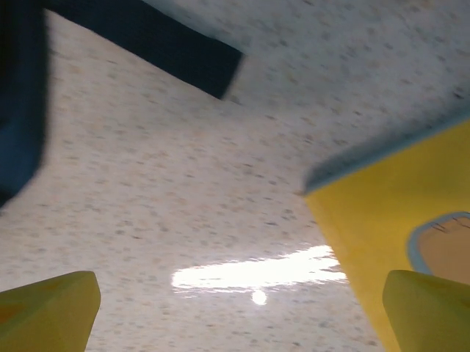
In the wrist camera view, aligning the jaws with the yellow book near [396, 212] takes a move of 71 mm right and 1 mm up.
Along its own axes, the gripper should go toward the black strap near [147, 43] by 47 mm left and 70 mm up.
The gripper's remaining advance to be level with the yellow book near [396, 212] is 42 mm.
